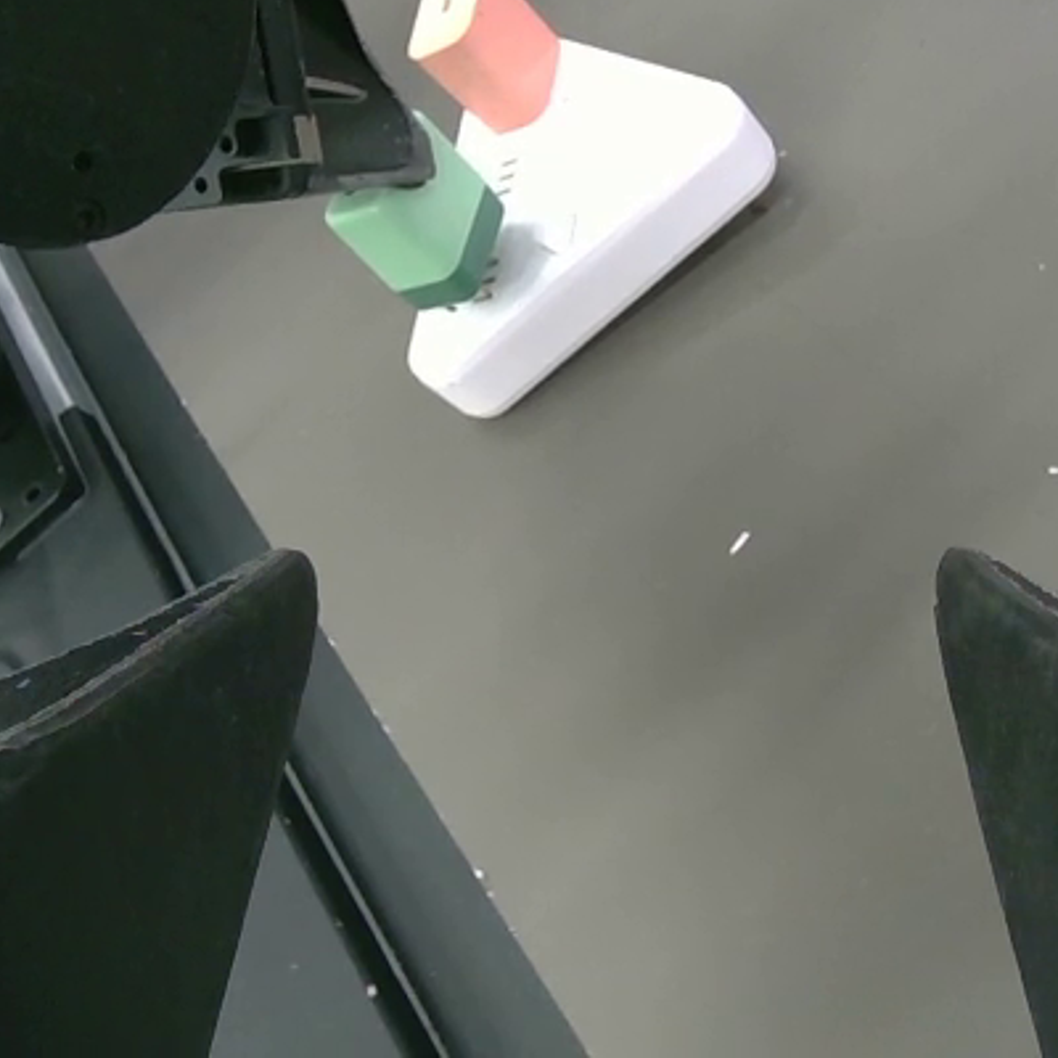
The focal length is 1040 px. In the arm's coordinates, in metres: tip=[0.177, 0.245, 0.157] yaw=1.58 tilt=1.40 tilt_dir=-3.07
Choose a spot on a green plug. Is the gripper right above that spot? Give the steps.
Green plug: at (421, 236)
Where the gripper would land: (811, 772)
Offset right in the picture ≈ -0.087 m
Offset up in the picture ≈ 0.139 m
Picture right, in the arm's axes = (cos(yaw), sin(yaw)) = (cos(1.58), sin(1.58)) = (-0.009, 1.000)
Picture up, in the arm's axes = (-sin(yaw), cos(yaw)) = (-1.000, -0.009)
Move = offset right × picture right + offset up × picture up = -0.087 × (-0.009, 1.000) + 0.139 × (-1.000, -0.009) = (-0.138, -0.088) m
New position = tip + move = (0.177, 0.245) + (-0.138, -0.088) = (0.039, 0.157) m
Length of the move = √((-0.138)² + (-0.088)²) = 0.164 m
Lined up (within 0.02 m)? 0.164 ≥ 0.02, so no
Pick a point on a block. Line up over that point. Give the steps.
Block: at (498, 54)
Where the gripper would land: (811, 772)
Offset right in the picture ≈ -0.074 m
Offset up in the picture ≈ 0.221 m
Picture right, in the arm's axes = (cos(yaw), sin(yaw)) = (cos(1.58), sin(1.58)) = (-0.009, 1.000)
Picture up, in the arm's axes = (-sin(yaw), cos(yaw)) = (-1.000, -0.009)
Move = offset right × picture right + offset up × picture up = -0.074 × (-0.009, 1.000) + 0.221 × (-1.000, -0.009) = (-0.220, -0.076) m
New position = tip + move = (0.177, 0.245) + (-0.220, -0.076) = (-0.043, 0.169) m
Length of the move = √((-0.220)² + (-0.076)²) = 0.233 m
Lined up already (within 0.02 m)? 0.233 ≥ 0.02, so no
